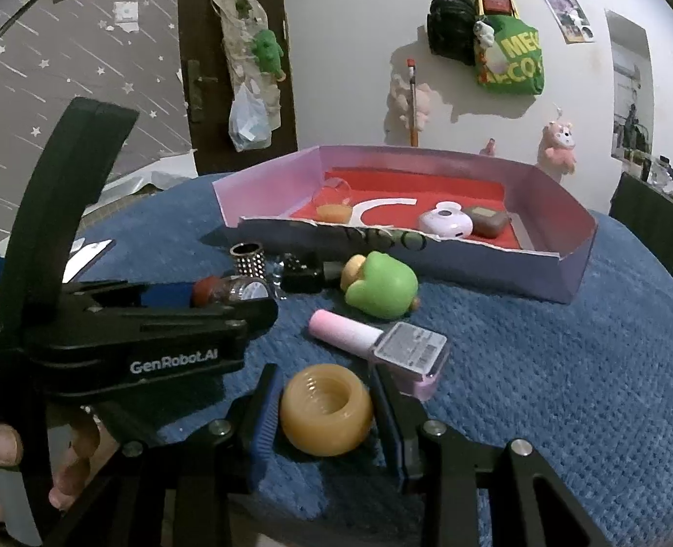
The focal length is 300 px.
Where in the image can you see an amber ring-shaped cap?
[326,416]

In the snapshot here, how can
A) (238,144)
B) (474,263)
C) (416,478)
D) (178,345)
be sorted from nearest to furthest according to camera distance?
1. (416,478)
2. (178,345)
3. (474,263)
4. (238,144)

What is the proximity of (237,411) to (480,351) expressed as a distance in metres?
0.133

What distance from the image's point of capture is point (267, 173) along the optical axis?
326 mm

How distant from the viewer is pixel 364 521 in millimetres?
82

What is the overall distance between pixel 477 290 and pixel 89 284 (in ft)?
0.854

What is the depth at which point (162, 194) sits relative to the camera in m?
0.581

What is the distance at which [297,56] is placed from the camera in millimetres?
1337

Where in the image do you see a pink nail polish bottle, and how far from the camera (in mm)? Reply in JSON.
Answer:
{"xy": [383, 342], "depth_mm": 139}

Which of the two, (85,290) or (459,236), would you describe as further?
(459,236)

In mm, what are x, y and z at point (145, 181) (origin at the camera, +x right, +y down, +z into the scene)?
(-565, -289, 733)

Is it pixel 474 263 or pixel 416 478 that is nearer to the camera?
pixel 416 478

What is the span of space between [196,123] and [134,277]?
92.8cm

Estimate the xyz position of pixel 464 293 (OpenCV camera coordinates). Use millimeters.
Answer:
(91, 13, 199)

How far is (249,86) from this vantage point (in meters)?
1.089

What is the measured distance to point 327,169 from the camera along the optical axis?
430mm

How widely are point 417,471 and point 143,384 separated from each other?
3.35 inches

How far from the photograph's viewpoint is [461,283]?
210 mm

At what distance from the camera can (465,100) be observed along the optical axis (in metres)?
1.171
